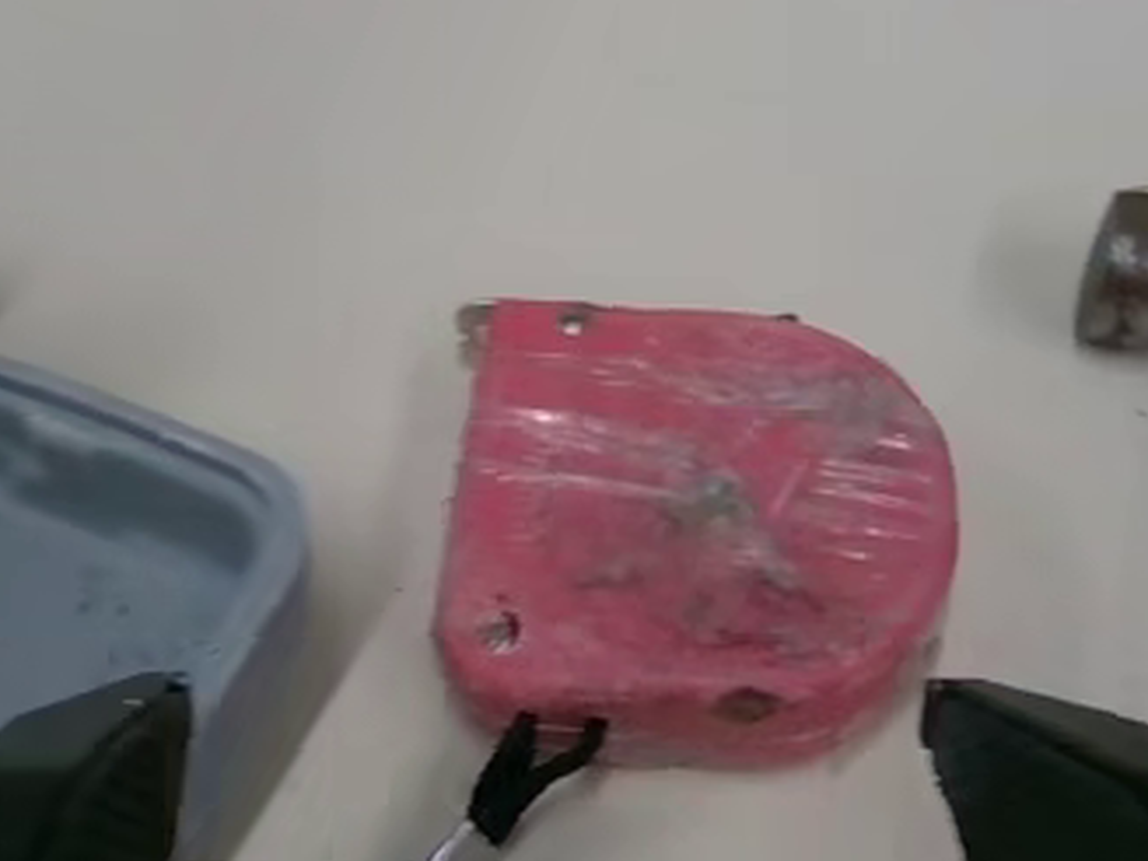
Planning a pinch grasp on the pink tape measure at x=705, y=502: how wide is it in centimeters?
about 5.5 centimeters
